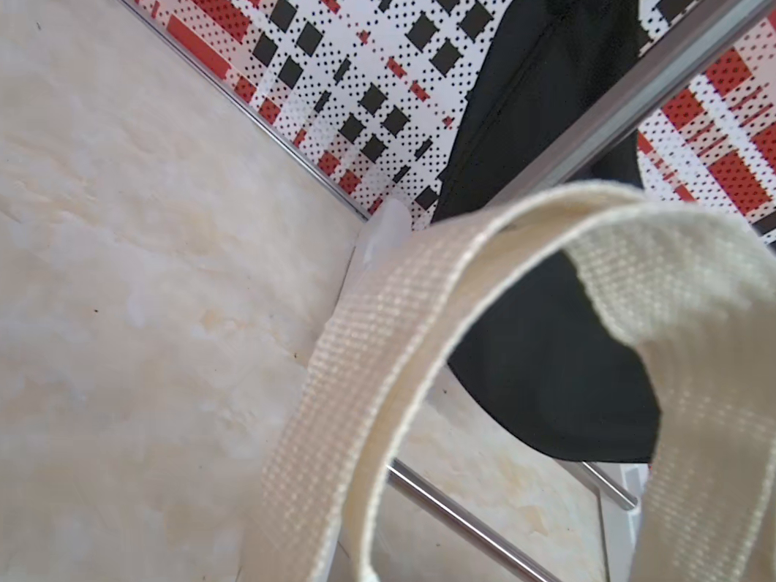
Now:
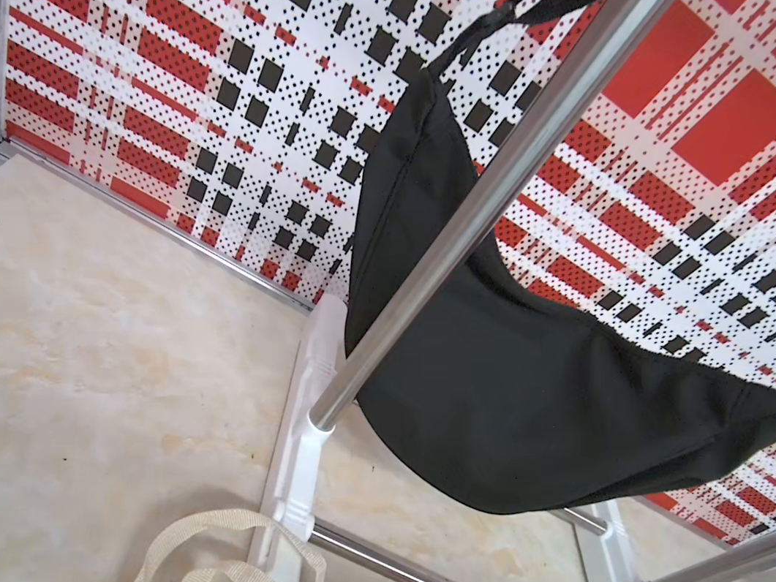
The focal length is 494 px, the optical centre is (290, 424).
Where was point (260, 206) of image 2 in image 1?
[333, 84]
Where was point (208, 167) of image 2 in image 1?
[283, 22]
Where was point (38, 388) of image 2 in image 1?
[72, 226]
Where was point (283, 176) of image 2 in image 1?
[367, 50]
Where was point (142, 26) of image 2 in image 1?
out of view
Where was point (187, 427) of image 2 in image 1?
[230, 308]
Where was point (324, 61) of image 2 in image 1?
out of view
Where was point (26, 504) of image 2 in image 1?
[50, 350]
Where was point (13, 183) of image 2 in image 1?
out of view
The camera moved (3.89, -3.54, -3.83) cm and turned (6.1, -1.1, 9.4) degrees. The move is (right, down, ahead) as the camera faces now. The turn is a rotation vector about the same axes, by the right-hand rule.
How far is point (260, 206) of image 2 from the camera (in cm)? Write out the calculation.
In image 1: (333, 84)
Lens distortion: small, but non-square pixels can throw off triangulation
Depth ≈ 56.2 cm
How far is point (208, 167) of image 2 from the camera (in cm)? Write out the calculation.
In image 1: (283, 22)
Lens distortion: small, but non-square pixels can throw off triangulation
Depth ≈ 53.8 cm
